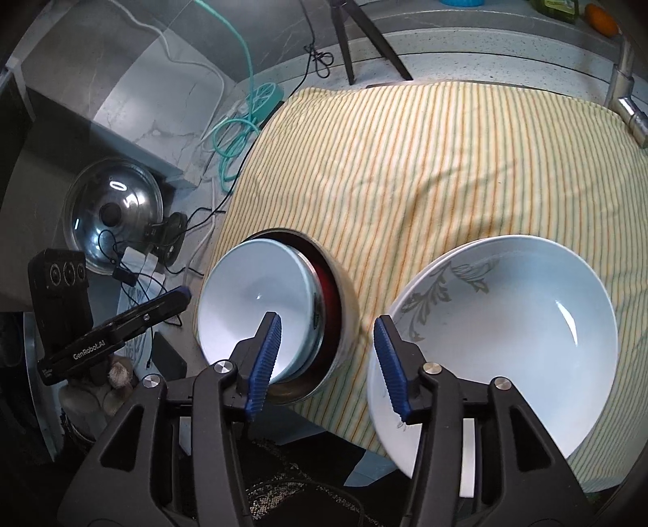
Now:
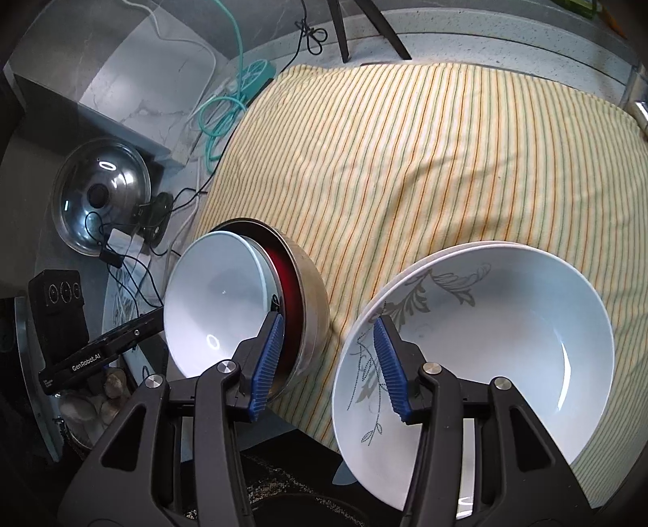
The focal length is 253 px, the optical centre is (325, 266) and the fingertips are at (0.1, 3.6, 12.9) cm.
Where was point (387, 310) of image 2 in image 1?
[414, 301]
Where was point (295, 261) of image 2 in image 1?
[332, 265]
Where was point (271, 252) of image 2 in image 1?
[309, 258]
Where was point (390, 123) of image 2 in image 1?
[400, 140]
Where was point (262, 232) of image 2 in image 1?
[297, 240]
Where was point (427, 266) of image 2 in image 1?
[446, 259]
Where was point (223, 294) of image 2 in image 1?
[257, 300]
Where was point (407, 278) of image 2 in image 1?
[429, 271]
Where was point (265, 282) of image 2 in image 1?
[308, 285]
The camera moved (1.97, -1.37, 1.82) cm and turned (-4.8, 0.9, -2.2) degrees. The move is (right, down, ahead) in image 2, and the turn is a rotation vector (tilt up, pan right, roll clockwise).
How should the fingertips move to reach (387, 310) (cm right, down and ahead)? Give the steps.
Match in image 1: (414, 301)
Lens distortion: small
Without the rotation = (414, 301) rotated by (4.8, -0.9, 2.2) degrees = (408, 283)
Disparity in y = 283 − 310 = -27 px
Pixels from centre = 283 − 266 = 17 px
Depth = (focal length × move down − pixels from centre × move ahead) ÷ disparity = (253 × (-1.37) − 17 × 1.82) ÷ (-27) = (-346.61 − 30.94) ÷ (-27) = -377.55 ÷ (-27) = 14.0 cm
Right of the camera = (x − centre x) × depth ÷ focal length = (387 − 325) × 14.0 ÷ 253 = 3.4 cm
Down from the camera = (y − centre y) × depth ÷ focal length = (310 − 266) × 14.0 ÷ 253 = 2.4 cm
Offset = (right, down, depth) − fingertips = (3.4, 2.4, 14.0) − (0.1, 3.6, 12.9) = (3.3, -1.2, 1.1) cm
Between the fingers? maybe
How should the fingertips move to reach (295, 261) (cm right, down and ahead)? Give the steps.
Match in image 1: (332, 265)
Lens distortion: small
Without the rotation = (332, 265) rotated by (4.8, -0.9, 2.2) degrees = (328, 244)
Disparity in x = 328 − 295 = 33 px
Pixels from centre = 328 − 325 = 3 px
Depth = (focal length × move right − pixels from centre × move ahead) ÷ disparity = (253 × 1.97 − 3 × 1.82) ÷ 33 = (498.41 − 5.46) ÷ 33 = 492.95 ÷ 33 = 14.9 cm
Right of the camera = (x − centre x) × depth ÷ focal length = (295 − 325) × 14.9 ÷ 253 = -1.8 cm
Down from the camera = (y − centre y) × depth ÷ focal length = (261 − 266) × 14.9 ÷ 253 = -0.3 cm
Offset = (right, down, depth) − fingertips = (-1.8, -0.3, 14.9) − (0.1, 3.6, 12.9) = (-1.9, -3.9, 2.0) cm
Between the fingers? no
